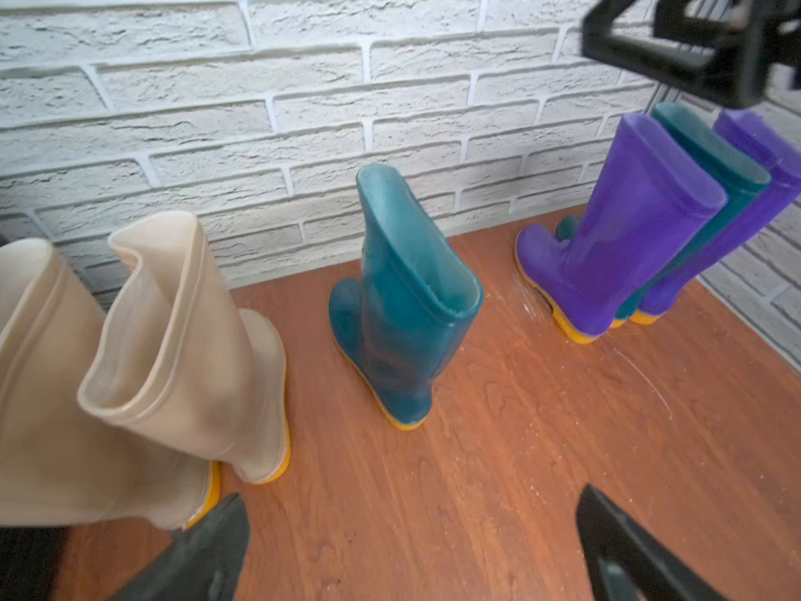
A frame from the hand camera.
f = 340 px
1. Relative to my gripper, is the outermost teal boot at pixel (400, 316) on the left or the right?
left
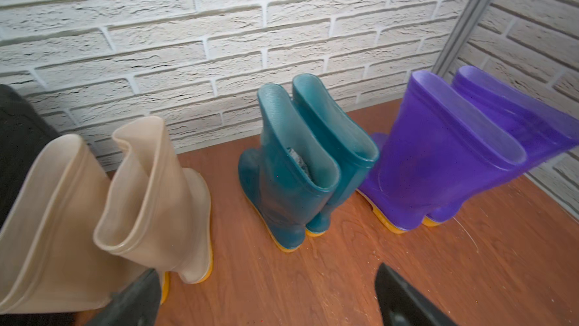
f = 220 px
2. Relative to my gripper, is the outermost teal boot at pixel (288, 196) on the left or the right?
right
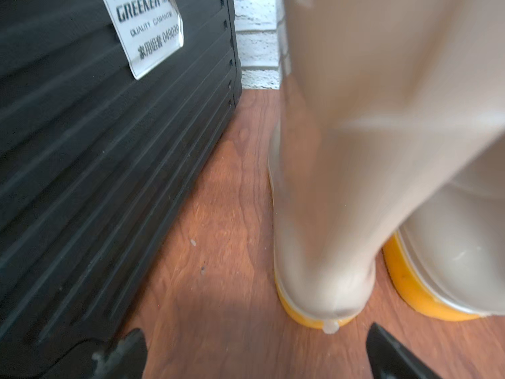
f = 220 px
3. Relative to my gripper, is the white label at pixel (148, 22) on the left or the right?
left
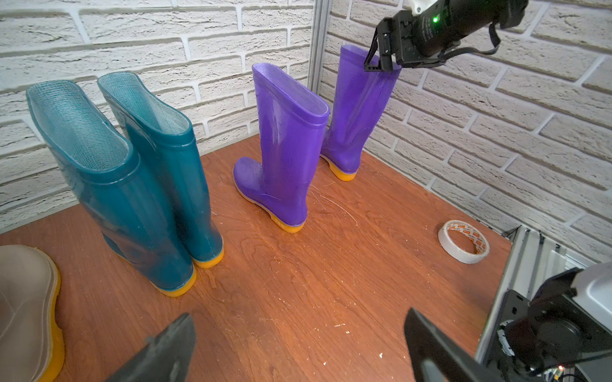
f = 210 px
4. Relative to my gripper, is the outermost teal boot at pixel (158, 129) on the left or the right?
left
